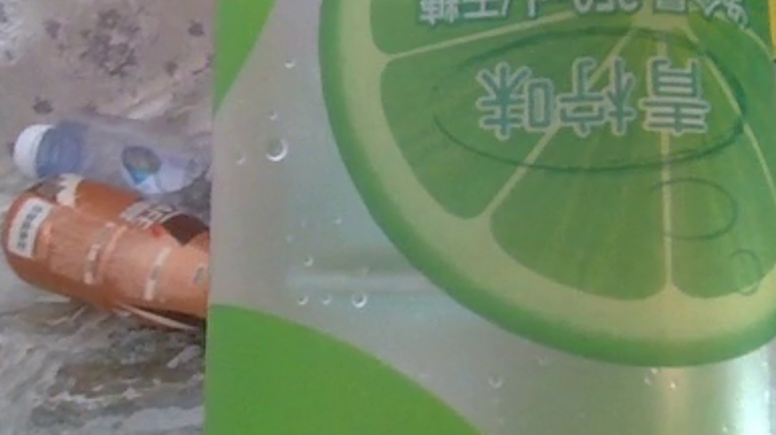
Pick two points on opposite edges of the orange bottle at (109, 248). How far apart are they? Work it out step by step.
Physical size ≈ 5.8 cm
Edge pixels: (94, 305), (126, 189)
Size in pixels = √((126 − 94)² + (305 − 189)²) = 120 px
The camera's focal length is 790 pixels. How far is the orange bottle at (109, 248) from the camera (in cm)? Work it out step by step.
Distance from the camera = focal length × physical size ÷ size in pixels = 790 × 5.8 ÷ 120 = 38.2 cm
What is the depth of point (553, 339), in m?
0.058
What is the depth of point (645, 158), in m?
0.060
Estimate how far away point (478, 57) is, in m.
0.062
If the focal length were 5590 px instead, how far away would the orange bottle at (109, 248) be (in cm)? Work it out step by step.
Distance from the camera = focal length × physical size ÷ size in pixels = 5590 × 5.8 ÷ 120 = 270.2 cm
